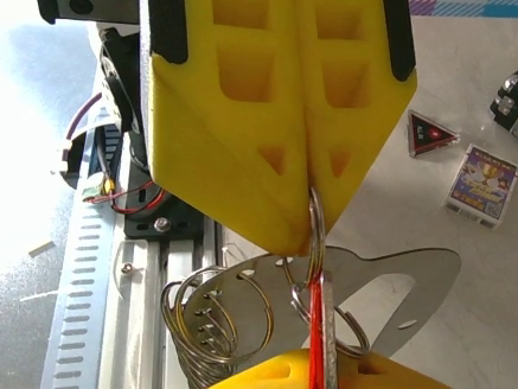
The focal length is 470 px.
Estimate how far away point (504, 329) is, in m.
0.415
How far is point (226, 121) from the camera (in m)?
0.076
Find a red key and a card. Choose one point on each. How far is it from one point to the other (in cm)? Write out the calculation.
Red key: at (319, 344), depth ≈ 7.8 cm
Card: at (481, 178), depth ≈ 49.0 cm
Difference in the image plane ≈ 17.9 cm
Depth difference = 49.0 − 7.8 = 41.2 cm
Total distance = √(difference in the image plane² + depth difference²) = √(17.9² + 41.2²) = 44.9 cm
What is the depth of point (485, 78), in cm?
61.8
